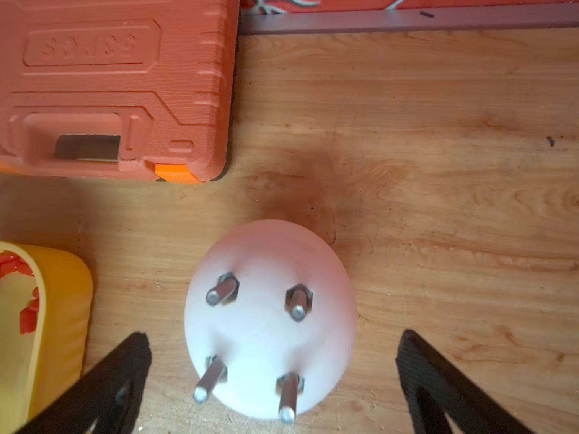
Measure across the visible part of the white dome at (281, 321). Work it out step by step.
True size: about 10.2 cm
Endpoints: (185, 308), (355, 332)
Size in the image = sqrt((355 - 185)^2 + (332 - 308)^2) = 172 px
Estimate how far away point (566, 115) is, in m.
0.23
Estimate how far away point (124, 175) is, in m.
0.24
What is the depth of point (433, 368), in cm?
7.6
